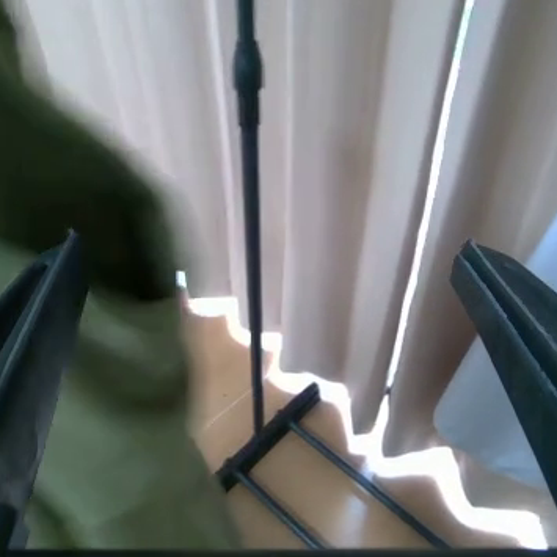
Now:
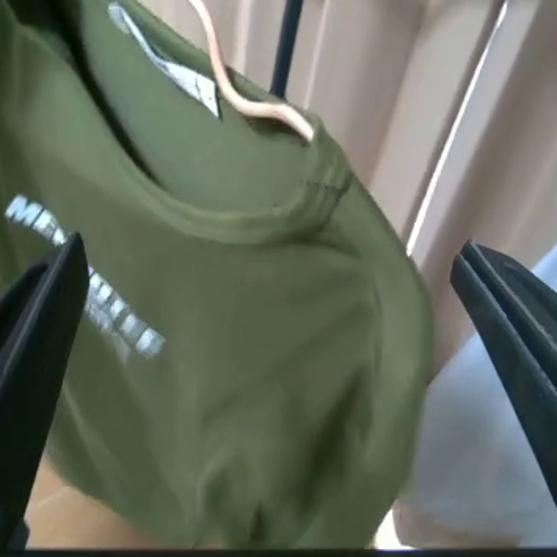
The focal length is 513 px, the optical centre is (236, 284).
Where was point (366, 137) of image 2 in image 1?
[362, 74]
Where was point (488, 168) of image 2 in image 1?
[508, 80]
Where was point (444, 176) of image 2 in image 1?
[457, 99]
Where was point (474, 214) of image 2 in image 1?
[500, 137]
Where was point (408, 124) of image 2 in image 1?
[406, 48]
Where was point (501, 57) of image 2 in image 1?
out of view
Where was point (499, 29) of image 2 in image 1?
out of view
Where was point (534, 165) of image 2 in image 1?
out of view
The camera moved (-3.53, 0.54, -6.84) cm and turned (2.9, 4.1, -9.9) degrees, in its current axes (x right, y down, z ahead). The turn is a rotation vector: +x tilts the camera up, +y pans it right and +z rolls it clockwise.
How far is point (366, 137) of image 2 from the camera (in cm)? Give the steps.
In image 1: (362, 74)
Lens distortion: small
Without the rotation = (362, 74) rotated by (-2.9, -4.1, 9.9) degrees = (353, 127)
Shift in x = 353 - 366 = -13 px
Pixels from centre = 353 - 236 = 117 px
Depth = (focal length × move right - pixels from centre × move ahead) / shift = (513 × (-3.53) - 117 × (-6.84)) / (-13) = (-1810.89 - (-800.28)) / (-13) = -1010.61 / (-13) = 77.7 cm
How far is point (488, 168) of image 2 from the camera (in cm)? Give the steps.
In image 1: (508, 80)
Lens distortion: small
Without the rotation = (508, 80) rotated by (-2.9, -4.1, 9.9) degrees = (486, 160)
Shift in y = 160 - 168 = -8 px, too small to triangulate
Estimated depth ≈ 66.8 cm
